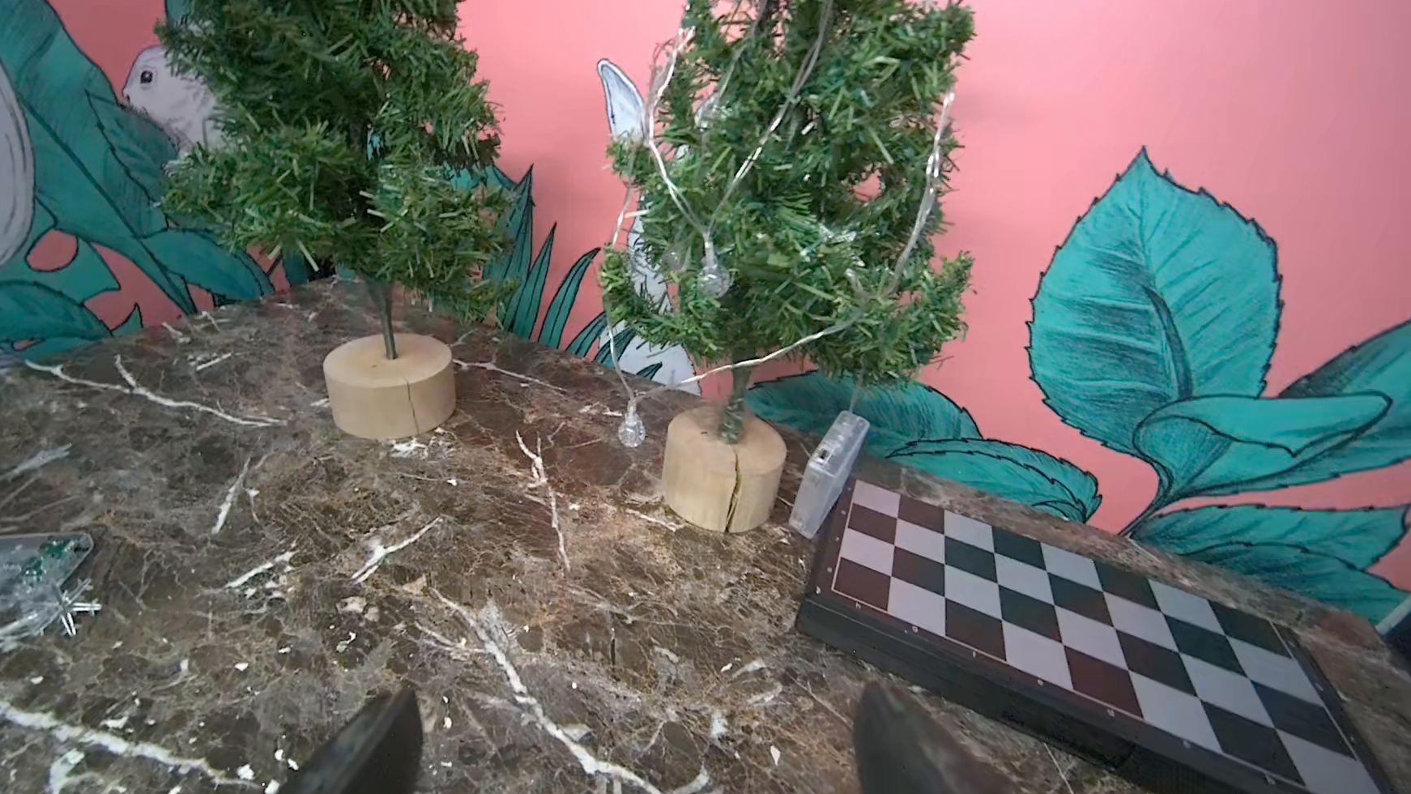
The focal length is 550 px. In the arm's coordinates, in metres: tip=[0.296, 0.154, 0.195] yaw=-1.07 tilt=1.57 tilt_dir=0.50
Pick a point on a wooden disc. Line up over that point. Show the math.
Wooden disc: pixel (390, 398)
Spot straight below the gripper: below the image
Gap right in the image ≈ -0.192 m
Gap up in the image ≈ 0.350 m
Image right, in the arm's axes = (cos(yaw), sin(yaw)) = (cos(-1.07), sin(-1.07)) = (0.480, -0.877)
Image up, in the arm's axes = (-sin(yaw), cos(yaw)) = (0.877, 0.480)
Move = gap right × image right + gap up × image up = -0.192 × (0.480, -0.877) + 0.350 × (0.877, 0.480) = (0.215, 0.336) m
Target = tip + move = (0.296, 0.154) + (0.215, 0.336) = (0.511, 0.490) m
Distance to move = √(0.215² + 0.336²) = 0.399 m
Already lined up (within 0.02 m)? 0.399 ≥ 0.02, so no
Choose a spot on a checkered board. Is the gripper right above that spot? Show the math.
Checkered board: pixel (1162, 668)
Spot straight below the gripper: below the image
Gap right in the image ≈ 0.321 m
Gap up in the image ≈ 0.157 m
Image right, in the arm's axes = (cos(yaw), sin(yaw)) = (cos(-1.07), sin(-1.07)) = (0.480, -0.877)
Image up, in the arm's axes = (-sin(yaw), cos(yaw)) = (0.877, 0.480)
Move = gap right × image right + gap up × image up = 0.321 × (0.480, -0.877) + 0.157 × (0.877, 0.480) = (0.292, -0.206) m
Target = tip + move = (0.296, 0.154) + (0.292, -0.206) = (0.588, -0.052) m
Distance to move = √(0.292² + (-0.206)²) = 0.357 m
Lined up (within 0.02 m)? 0.357 ≥ 0.02, so no
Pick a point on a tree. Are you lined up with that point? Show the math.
Tree: pixel (320, 40)
Spot straight below the gripper: below the image
Gap right in the image ≈ -0.210 m
Gap up in the image ≈ 0.337 m
Image right, in the arm's axes = (cos(yaw), sin(yaw)) = (cos(-1.07), sin(-1.07)) = (0.480, -0.877)
Image up, in the arm's axes = (-sin(yaw), cos(yaw)) = (0.877, 0.480)
Move = gap right × image right + gap up × image up = -0.210 × (0.480, -0.877) + 0.337 × (0.877, 0.480) = (0.195, 0.346) m
Target = tip + move = (0.296, 0.154) + (0.195, 0.346) = (0.491, 0.500) m
Distance to move = √(0.195² + 0.346²) = 0.397 m
Lined up (within 0.02 m)? 0.397 ≥ 0.02, so no
